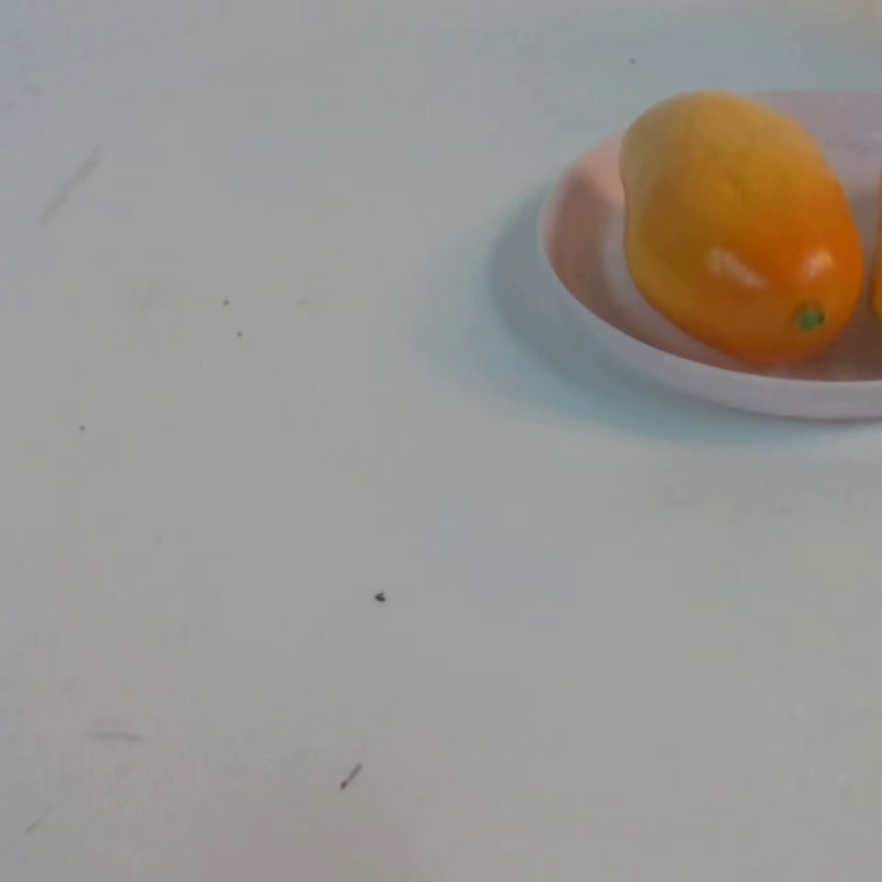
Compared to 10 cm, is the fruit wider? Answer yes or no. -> No.
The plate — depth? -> 38.3 cm.
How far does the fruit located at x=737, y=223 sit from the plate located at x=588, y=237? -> 9.2 cm.
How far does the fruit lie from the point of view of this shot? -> 30.1 cm.
